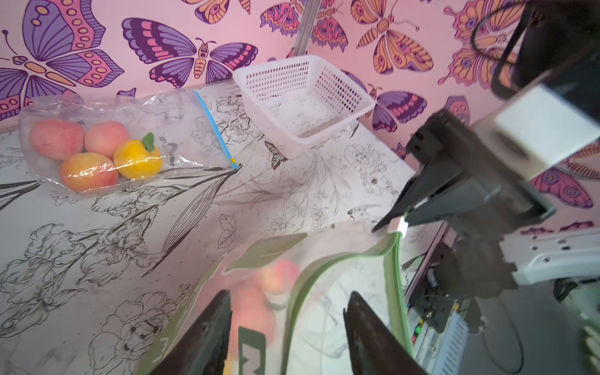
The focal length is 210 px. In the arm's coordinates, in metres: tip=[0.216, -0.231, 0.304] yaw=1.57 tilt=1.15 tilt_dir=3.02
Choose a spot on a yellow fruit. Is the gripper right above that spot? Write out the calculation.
Yellow fruit: pixel (138, 162)
Where the gripper would land: (241, 344)
Error right in the image ~ -0.213 m
Error up in the image ~ 0.237 m
Image right, in the arm's axes = (cos(yaw), sin(yaw)) = (cos(1.57), sin(1.57)) = (0.001, 1.000)
Image up, in the arm's axes = (-sin(yaw), cos(yaw)) = (-1.000, 0.001)
Move = error right * image right + error up * image up = -0.213 * (0.001, 1.000) + 0.237 * (-1.000, 0.001) = (-0.237, -0.213) m
Target = tip + move = (0.216, -0.231) + (-0.237, -0.213) = (-0.021, -0.444) m
Distance to move = sqrt((-0.237)**2 + (-0.213)**2) = 0.319 m
Lined up (within 0.02 m)? 0.319 >= 0.02, so no
